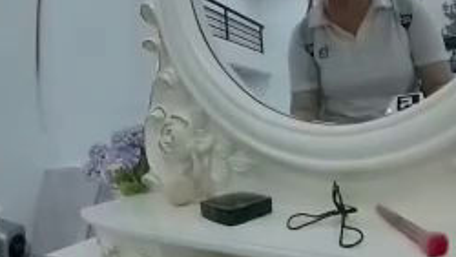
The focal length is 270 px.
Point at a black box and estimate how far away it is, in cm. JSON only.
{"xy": [238, 206], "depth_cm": 28.7}
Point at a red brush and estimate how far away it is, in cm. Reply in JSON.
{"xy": [431, 243], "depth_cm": 17.4}
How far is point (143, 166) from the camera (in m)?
0.455
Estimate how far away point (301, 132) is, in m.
0.299
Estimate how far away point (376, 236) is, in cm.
22.1
